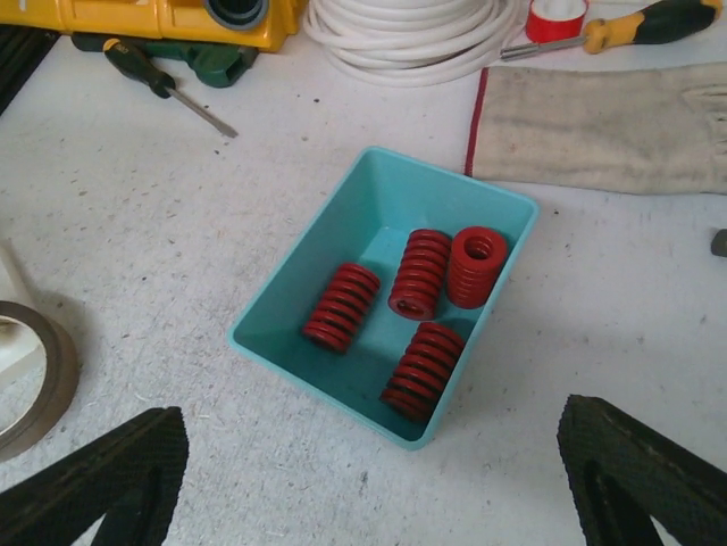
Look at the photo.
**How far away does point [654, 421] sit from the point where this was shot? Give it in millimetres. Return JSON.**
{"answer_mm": 239}

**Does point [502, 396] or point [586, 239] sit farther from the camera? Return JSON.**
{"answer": "point [586, 239]"}

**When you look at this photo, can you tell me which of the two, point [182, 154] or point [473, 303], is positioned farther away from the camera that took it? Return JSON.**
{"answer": "point [182, 154]"}

